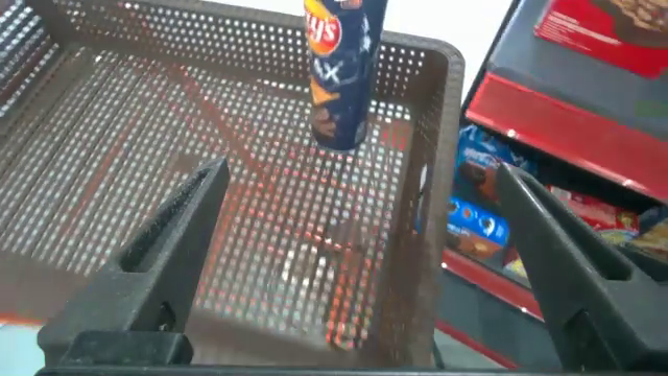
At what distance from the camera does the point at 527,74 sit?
278 mm

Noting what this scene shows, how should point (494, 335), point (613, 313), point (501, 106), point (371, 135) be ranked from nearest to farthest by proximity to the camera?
point (613, 313) → point (501, 106) → point (371, 135) → point (494, 335)

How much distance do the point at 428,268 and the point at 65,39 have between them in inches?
21.57

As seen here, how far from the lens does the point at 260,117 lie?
41.9 cm

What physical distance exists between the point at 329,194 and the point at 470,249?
0.367 meters

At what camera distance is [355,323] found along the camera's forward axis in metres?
0.323

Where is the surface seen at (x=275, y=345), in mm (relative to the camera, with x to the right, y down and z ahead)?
(-54, 140, 312)

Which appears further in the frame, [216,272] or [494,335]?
[494,335]

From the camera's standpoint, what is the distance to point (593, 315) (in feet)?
0.257

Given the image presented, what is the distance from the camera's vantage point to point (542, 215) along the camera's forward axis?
10.0 cm

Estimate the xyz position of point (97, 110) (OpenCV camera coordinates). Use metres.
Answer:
(-0.297, -0.104, 0.426)

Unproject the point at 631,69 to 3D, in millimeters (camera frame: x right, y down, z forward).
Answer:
(241, -99, 273)

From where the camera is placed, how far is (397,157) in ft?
1.292

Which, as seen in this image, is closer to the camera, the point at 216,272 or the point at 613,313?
the point at 613,313

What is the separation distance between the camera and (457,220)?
0.580 meters

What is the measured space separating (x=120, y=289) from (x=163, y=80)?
44.4 centimetres

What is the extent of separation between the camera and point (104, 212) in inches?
14.59

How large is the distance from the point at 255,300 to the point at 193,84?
29.0 cm

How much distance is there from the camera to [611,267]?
0.278 ft

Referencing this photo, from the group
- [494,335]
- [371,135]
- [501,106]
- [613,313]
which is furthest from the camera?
[494,335]

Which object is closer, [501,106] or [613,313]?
[613,313]

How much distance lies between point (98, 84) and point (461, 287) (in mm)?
1021

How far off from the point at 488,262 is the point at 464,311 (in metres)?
0.470
